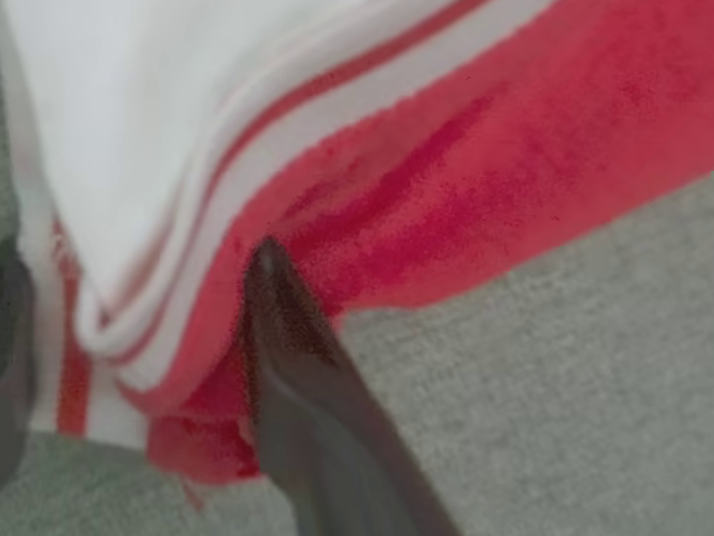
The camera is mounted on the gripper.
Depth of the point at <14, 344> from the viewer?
77 mm
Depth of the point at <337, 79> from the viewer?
95 mm
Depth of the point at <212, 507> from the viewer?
109 mm
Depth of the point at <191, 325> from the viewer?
96 mm
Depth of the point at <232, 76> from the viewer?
90 mm
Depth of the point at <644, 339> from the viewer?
129 mm
